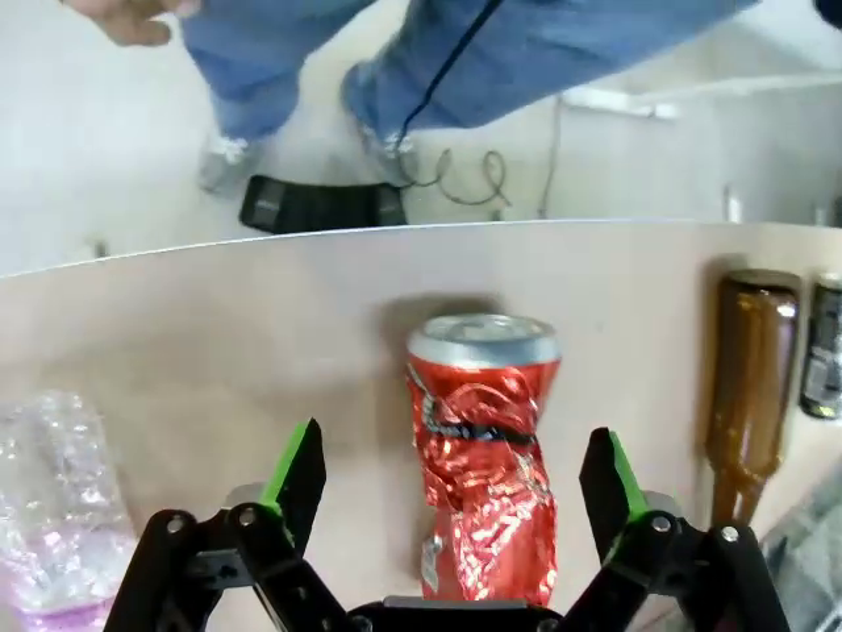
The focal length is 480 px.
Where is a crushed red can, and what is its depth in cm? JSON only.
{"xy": [480, 369], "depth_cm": 13.5}
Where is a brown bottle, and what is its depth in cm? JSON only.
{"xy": [758, 299], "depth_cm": 19.7}
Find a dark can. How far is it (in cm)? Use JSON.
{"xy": [820, 402], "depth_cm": 28.0}
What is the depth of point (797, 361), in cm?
29.4
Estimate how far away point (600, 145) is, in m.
1.212
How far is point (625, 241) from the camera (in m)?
0.201
